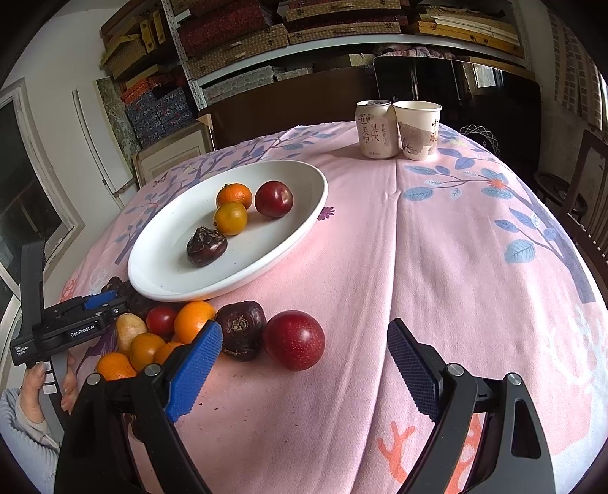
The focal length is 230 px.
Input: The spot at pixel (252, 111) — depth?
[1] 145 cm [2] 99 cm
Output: 2
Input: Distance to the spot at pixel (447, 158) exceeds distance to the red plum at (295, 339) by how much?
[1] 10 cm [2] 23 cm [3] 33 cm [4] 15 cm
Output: 4
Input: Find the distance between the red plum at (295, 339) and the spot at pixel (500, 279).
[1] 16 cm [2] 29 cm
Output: 1
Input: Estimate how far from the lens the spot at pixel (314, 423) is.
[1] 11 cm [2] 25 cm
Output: 1
